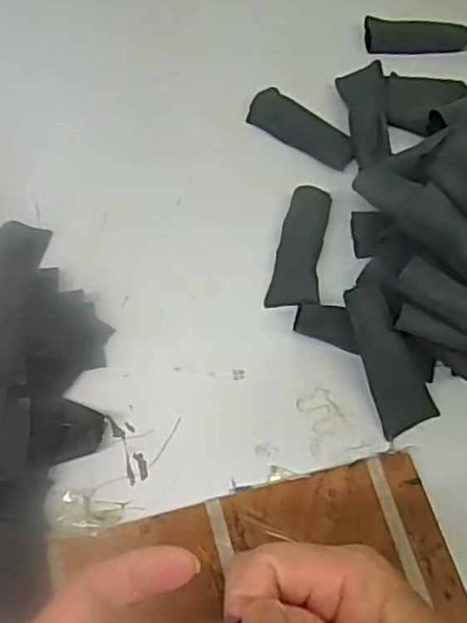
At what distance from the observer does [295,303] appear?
1.543 feet

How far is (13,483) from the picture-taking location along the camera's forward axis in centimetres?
38.6

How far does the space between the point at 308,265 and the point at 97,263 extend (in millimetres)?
163

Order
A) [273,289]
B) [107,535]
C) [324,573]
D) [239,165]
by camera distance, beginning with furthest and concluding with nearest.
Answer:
[239,165] > [273,289] > [107,535] > [324,573]

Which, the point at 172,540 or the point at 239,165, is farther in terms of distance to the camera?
the point at 239,165

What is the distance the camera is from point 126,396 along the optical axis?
0.439m

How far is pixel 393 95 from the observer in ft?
1.847

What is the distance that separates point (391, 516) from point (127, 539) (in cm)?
16.6

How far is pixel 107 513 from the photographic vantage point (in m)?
0.397

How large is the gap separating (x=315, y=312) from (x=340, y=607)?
0.258 metres

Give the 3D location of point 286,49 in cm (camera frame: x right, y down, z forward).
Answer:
(5.2, -25.8, 63.0)

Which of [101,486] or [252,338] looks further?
[252,338]

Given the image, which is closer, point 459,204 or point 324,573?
point 324,573

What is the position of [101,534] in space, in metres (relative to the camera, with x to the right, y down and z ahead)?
(-0.082, 0.137, 0.385)

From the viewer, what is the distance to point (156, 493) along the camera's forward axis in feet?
1.345

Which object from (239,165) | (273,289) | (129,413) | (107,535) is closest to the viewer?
(107,535)

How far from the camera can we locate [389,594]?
21.9 centimetres

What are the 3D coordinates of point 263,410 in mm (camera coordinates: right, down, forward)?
(21, 70, 444)

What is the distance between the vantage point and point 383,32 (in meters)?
0.618

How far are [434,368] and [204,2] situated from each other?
0.440 m

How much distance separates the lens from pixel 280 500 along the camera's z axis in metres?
0.403

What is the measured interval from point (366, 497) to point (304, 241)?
0.639ft
